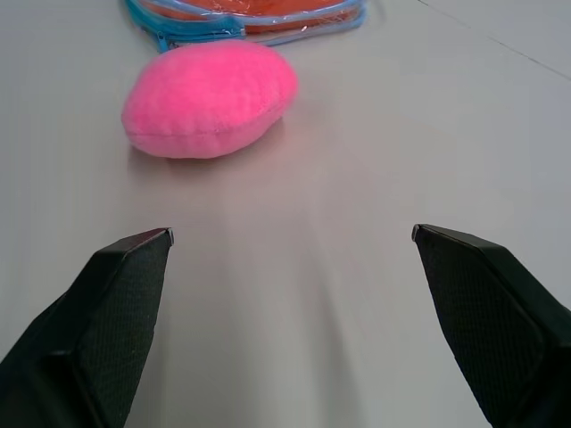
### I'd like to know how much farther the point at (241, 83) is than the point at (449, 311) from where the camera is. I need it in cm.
~9.9 cm

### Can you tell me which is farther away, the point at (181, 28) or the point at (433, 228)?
the point at (181, 28)

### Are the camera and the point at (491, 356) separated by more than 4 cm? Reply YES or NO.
YES

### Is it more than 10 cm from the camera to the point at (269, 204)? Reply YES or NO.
YES

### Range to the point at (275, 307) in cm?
~16.2 cm

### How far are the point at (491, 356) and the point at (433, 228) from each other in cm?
~3.6 cm

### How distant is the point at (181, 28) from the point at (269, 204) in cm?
~15.8 cm

